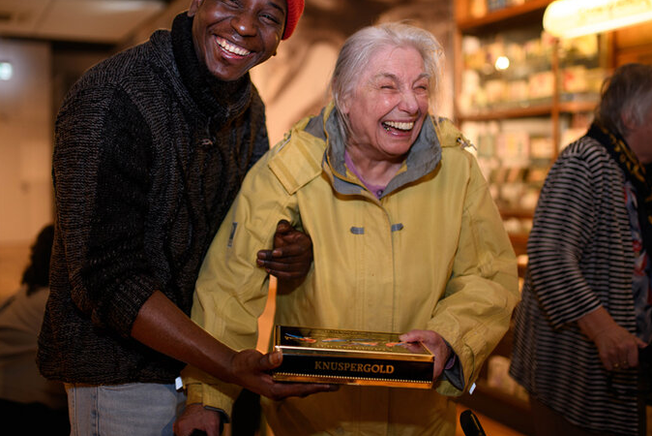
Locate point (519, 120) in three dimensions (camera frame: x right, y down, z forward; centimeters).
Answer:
(146, -73, 449)

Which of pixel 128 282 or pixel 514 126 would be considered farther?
pixel 514 126

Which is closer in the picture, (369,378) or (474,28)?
(369,378)

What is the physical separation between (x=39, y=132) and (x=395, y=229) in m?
11.7

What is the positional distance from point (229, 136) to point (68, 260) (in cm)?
53

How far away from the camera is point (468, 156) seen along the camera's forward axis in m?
1.62

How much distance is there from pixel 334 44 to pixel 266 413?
6046 millimetres

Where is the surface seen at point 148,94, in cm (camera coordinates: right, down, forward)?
(-39, -27, 131)

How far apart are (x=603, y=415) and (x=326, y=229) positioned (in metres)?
1.31

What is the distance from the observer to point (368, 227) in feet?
4.92

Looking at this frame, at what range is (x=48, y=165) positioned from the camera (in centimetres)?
1209

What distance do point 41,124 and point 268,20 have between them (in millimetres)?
11480

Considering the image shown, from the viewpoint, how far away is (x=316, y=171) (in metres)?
1.54

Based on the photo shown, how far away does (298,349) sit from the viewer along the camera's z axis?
44.6 inches

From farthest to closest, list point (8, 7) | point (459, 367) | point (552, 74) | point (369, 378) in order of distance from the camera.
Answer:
point (8, 7) > point (552, 74) > point (459, 367) > point (369, 378)

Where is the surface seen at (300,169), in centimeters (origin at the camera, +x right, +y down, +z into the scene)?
(-7, -13, 153)

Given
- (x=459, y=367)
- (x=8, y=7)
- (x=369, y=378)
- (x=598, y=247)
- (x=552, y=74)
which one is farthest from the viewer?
(x=8, y=7)

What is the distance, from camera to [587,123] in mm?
3957

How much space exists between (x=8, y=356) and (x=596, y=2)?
9.91 feet

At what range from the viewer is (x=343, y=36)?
7.08m

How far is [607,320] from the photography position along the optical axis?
2.01m

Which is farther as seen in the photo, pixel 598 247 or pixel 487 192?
pixel 598 247

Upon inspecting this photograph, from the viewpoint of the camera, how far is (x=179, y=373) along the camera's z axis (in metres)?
1.47
